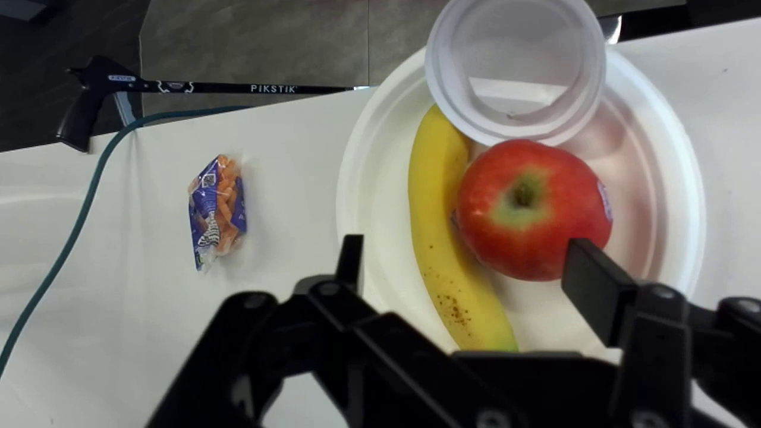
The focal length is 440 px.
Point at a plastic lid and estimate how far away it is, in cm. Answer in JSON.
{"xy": [516, 49], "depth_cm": 23.6}
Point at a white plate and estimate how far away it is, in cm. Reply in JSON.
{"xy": [632, 146], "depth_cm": 21.3}
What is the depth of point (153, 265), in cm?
57.3
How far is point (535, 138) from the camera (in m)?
0.235
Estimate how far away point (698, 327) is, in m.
0.112
